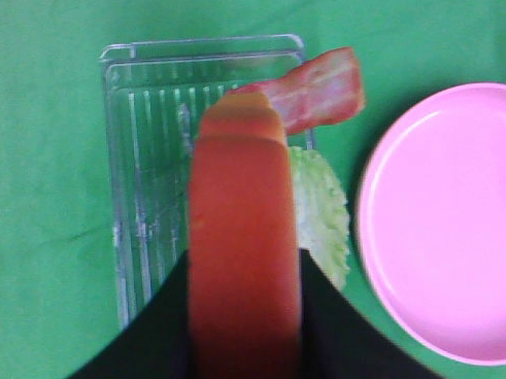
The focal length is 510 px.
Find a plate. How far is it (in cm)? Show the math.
Position in the image: (466, 200)
Edges: (465, 84), (465, 362)
Size in pixels = 362 - 84 = 278 px
Actual size ≈ 20.1 cm
Distance = focal length · actual size / size in pixels = 510 · 20.1 / 278 = 36.9 cm
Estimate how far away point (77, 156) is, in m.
0.350
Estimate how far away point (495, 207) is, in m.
0.409
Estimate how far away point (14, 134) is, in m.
0.343
